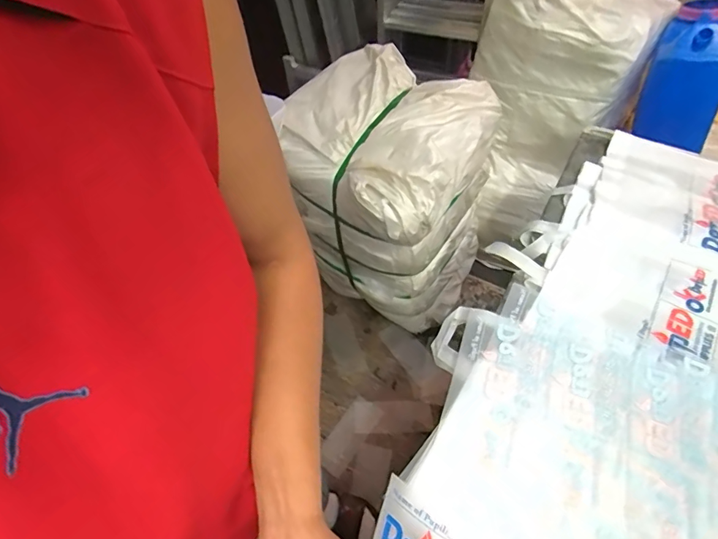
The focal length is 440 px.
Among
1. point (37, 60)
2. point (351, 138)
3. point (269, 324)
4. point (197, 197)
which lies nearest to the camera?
point (37, 60)

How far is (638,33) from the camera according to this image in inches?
44.17

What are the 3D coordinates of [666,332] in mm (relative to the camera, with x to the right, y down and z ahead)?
(459, 94, 655)

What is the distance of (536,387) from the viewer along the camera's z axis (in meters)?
0.608

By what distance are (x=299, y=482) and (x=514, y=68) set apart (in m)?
1.319

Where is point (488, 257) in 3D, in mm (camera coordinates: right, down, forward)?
(496, -46, 1679)

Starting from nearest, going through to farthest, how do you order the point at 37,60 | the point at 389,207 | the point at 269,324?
the point at 37,60 < the point at 269,324 < the point at 389,207

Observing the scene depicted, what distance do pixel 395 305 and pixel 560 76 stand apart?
815 mm

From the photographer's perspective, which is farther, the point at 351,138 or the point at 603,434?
the point at 351,138

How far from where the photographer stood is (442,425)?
580mm

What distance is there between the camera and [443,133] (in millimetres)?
988

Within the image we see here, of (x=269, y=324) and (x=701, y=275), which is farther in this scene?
(x=701, y=275)

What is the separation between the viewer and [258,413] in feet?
1.268

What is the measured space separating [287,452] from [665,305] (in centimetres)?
62.8

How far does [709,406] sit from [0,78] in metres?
0.774

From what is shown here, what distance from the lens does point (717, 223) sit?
76.1cm

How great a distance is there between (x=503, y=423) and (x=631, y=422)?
0.538 feet

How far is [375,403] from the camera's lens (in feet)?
4.606

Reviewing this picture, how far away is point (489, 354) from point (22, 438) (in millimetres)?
551

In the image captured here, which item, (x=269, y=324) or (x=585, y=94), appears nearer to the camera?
(x=269, y=324)

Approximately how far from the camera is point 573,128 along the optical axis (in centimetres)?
129.7

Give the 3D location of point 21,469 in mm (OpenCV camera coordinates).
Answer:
(-159, 94, 207)

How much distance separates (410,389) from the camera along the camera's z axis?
1.423m
